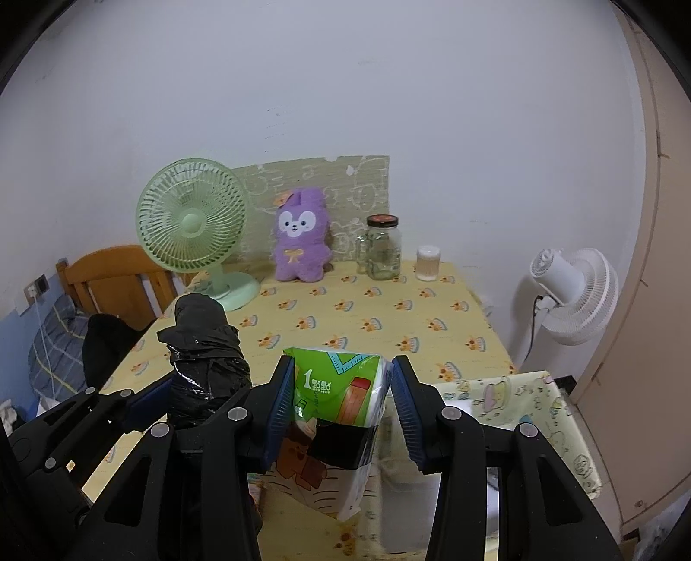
1. In this picture, how far from the camera is the white floor fan near column 570, row 294? Give it in inches. Round it. Answer in a sentence.
Looking through the camera, the white floor fan near column 570, row 294 is about 20 inches away.
2. From the green desk fan near column 194, row 229, how far is the green tissue pack near column 337, row 389? Give it in inches. Round it. Answer in a sentence.
The actual distance between the green desk fan near column 194, row 229 and the green tissue pack near column 337, row 389 is close to 16 inches.
3. The purple plush toy near column 302, row 237 from the white floor fan near column 570, row 294, distance? Give it in inches. Round it. Answer in a sentence.
A string stretched from the purple plush toy near column 302, row 237 to the white floor fan near column 570, row 294 would measure 27 inches.
4. For the log: distance between the spot at column 127, row 291 and the fabric storage basket near column 540, row 414? Give it in inches. Round it. Answer in a sentence.
The vector from the spot at column 127, row 291 to the fabric storage basket near column 540, row 414 has a length of 46 inches.
5. depth from camera for the green desk fan near column 194, row 229
Give it in inches. Round it. Answer in a sentence.
The green desk fan near column 194, row 229 has a depth from the camera of 15 inches.
6. What's the straight distance from the spot at column 266, row 263 over to the small white container near column 428, row 263? Give it in inches. Round it. Answer in a sentence.
distance from the spot at column 266, row 263 to the small white container near column 428, row 263 is roughly 17 inches
